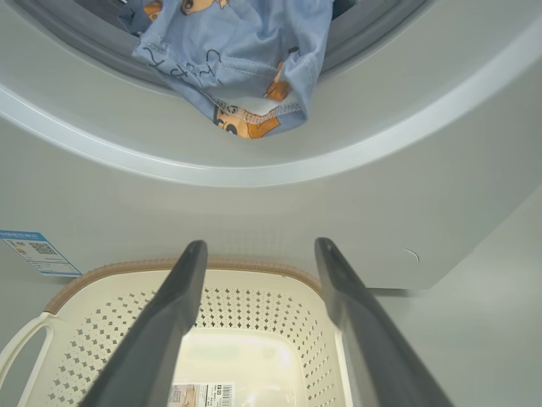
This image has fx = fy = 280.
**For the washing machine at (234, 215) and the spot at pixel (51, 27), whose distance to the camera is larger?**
the washing machine at (234, 215)

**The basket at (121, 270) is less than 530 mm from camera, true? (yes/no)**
yes

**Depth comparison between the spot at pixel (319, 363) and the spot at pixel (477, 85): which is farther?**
the spot at pixel (319, 363)

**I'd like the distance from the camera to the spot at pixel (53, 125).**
about 216 mm

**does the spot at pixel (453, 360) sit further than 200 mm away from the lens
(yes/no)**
yes

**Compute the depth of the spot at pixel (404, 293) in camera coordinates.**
about 448 mm

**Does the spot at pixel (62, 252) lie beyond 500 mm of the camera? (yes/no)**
no

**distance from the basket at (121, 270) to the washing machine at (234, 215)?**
about 129 mm

